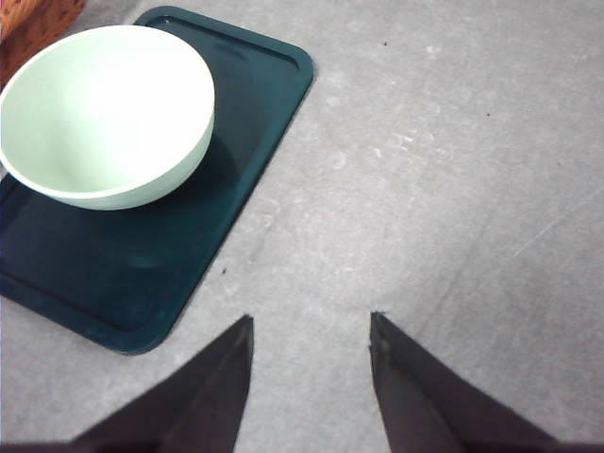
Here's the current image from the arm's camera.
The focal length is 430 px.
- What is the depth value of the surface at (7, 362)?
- I'd say 26.2 cm.
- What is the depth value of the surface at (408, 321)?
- I'd say 27.4 cm.
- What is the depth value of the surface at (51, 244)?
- I'd say 29.0 cm.
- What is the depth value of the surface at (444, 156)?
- I'd say 32.5 cm.
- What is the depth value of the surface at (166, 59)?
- I'd say 29.8 cm.
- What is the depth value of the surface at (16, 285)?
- I'd say 27.4 cm.
